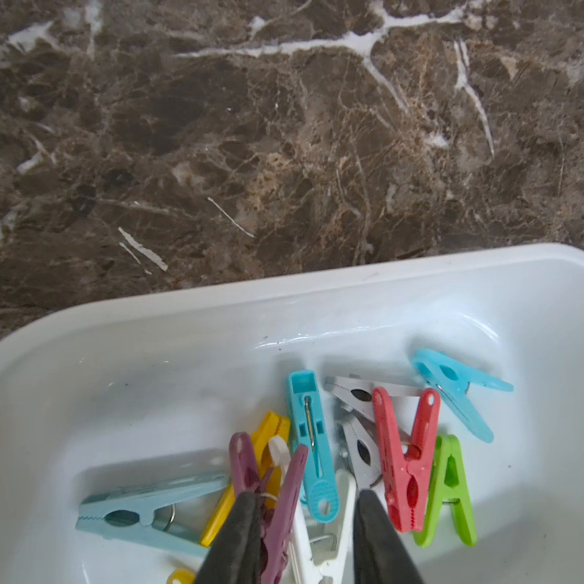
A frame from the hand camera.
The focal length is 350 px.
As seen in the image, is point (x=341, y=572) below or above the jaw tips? Below.
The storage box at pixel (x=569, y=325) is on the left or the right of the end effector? Right.
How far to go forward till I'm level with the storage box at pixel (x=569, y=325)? 7.6 centimeters.
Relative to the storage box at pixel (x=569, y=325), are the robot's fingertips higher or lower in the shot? Lower.
